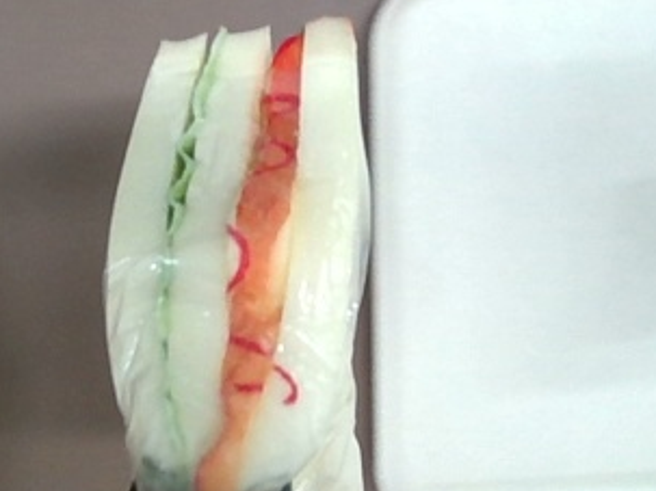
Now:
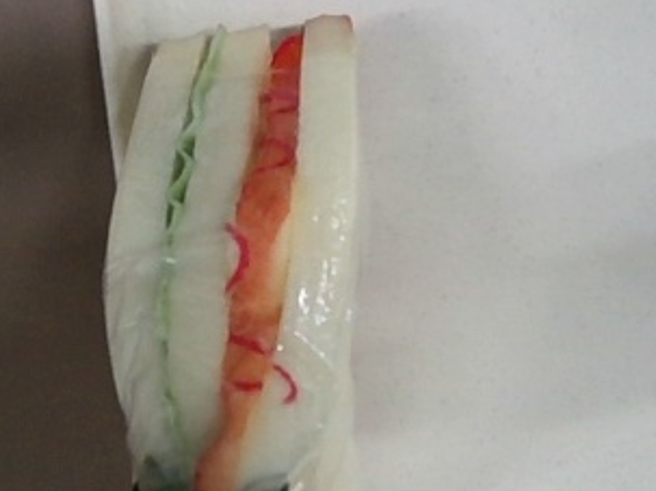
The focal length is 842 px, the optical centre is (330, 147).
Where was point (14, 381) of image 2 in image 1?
hidden
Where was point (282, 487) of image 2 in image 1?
on the gripper
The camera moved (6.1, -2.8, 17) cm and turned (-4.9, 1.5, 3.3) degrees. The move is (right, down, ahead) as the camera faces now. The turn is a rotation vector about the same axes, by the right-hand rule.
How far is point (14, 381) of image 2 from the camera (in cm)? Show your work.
Same point in image 1: hidden, so can't triangulate
Depth ≈ 23.0 cm
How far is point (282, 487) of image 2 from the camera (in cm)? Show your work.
Same point in image 1: it moves with the camera, so can't triangulate
Depth ≈ 13.3 cm
